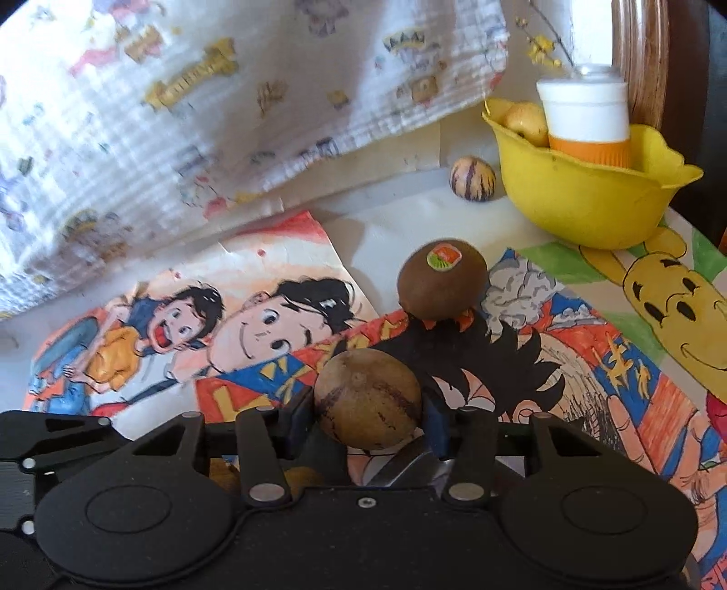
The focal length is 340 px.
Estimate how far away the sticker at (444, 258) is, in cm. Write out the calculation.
Physical size ≈ 1.8 cm
Opposite edges: (433, 247), (453, 267)
Apparent size = √((453 - 433)² + (267 - 247)²) = 28 px
Distance = focal length · physical size / apparent size = 340 · 1.8 / 28 = 21.9 cm
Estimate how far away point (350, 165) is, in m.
0.31
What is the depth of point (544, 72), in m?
0.21
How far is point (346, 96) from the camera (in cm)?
24.5
